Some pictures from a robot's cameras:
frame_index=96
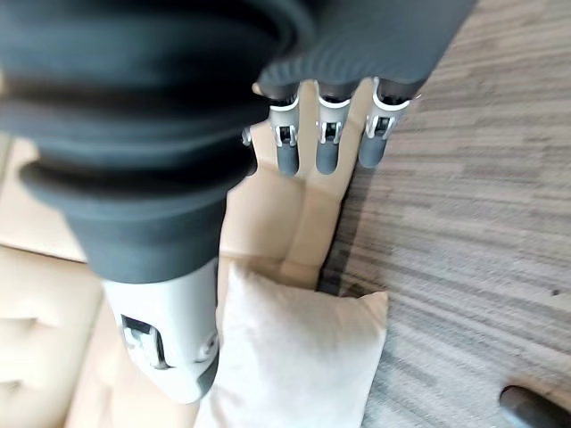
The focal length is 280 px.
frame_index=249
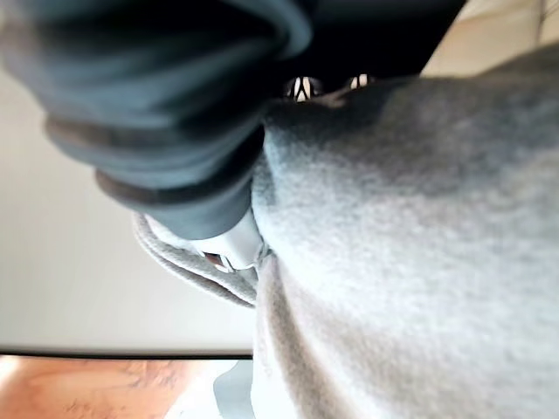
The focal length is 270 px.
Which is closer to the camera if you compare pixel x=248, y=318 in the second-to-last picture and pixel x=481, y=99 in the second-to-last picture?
Pixel x=248, y=318 in the second-to-last picture is closest.
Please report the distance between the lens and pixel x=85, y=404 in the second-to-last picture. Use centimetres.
About 80.9 centimetres from the camera.
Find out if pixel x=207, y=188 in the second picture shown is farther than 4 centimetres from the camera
yep
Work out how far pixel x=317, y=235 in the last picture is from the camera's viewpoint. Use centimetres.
About 6.7 centimetres from the camera.
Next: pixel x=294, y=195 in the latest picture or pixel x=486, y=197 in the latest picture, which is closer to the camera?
Should be pixel x=486, y=197 in the latest picture.
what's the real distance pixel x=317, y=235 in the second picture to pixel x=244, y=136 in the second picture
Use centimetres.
It comes to 2.9 centimetres.
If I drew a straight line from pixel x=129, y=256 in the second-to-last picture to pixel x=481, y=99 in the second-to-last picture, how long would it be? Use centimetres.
~81.9 centimetres
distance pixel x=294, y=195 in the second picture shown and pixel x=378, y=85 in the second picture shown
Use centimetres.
I'd say 3.1 centimetres.
